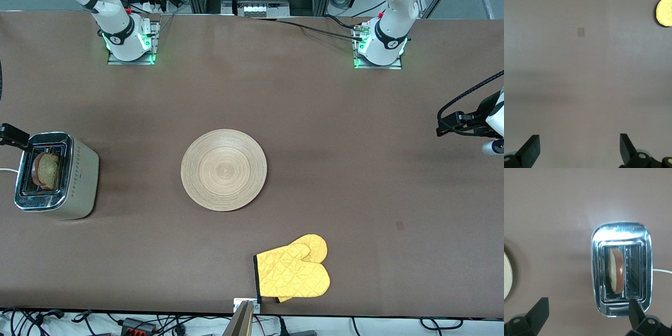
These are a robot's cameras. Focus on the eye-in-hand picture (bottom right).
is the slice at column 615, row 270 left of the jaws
No

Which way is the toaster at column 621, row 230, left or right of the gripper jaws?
Right

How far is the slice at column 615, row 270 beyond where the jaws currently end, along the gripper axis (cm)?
13.6 cm

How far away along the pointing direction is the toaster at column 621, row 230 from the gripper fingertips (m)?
0.179 m

